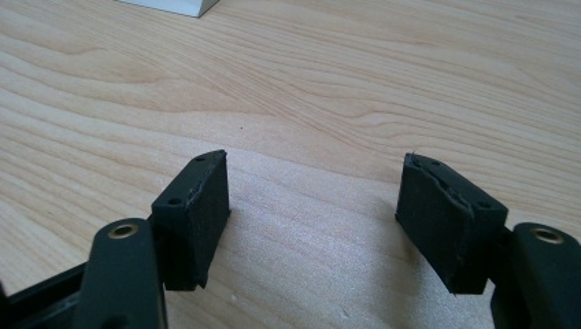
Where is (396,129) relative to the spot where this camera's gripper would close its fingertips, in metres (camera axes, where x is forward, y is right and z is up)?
(0.018, 0.038, 0.024)

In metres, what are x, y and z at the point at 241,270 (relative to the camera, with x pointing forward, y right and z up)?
(0.094, -0.015, -0.033)

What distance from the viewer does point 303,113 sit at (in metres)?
0.135

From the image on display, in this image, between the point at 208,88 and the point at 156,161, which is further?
the point at 208,88

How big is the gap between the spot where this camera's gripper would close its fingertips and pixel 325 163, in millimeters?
12

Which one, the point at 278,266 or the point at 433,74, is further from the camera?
the point at 433,74

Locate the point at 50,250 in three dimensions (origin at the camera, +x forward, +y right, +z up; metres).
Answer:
(0.097, -0.078, -0.028)

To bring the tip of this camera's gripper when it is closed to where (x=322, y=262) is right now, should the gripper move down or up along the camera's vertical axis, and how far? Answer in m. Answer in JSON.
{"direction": "down", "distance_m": 0.023}

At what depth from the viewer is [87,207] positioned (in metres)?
0.106

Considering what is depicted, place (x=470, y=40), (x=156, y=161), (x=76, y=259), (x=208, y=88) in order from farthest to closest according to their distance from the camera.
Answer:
(x=470, y=40), (x=208, y=88), (x=156, y=161), (x=76, y=259)

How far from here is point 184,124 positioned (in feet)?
0.428

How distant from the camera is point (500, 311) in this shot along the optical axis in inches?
2.54

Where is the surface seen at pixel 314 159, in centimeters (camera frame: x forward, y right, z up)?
(12.0, 1.0, 0.2)

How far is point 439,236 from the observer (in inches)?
2.96

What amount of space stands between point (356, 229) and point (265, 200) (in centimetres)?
3.4

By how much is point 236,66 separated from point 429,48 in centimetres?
10.9

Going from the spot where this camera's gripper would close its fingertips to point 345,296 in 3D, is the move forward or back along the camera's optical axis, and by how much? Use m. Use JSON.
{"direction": "back", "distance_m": 0.022}

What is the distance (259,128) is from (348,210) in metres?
0.052

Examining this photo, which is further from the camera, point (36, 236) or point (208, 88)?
point (208, 88)

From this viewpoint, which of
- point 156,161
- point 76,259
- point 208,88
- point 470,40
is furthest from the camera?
point 470,40

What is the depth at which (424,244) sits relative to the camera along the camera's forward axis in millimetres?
82

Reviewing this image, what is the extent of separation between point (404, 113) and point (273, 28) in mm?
95

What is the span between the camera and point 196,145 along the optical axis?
0.404ft

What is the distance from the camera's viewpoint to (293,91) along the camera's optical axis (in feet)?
0.473

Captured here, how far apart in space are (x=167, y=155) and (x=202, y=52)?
7.2cm

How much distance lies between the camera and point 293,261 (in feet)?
0.316
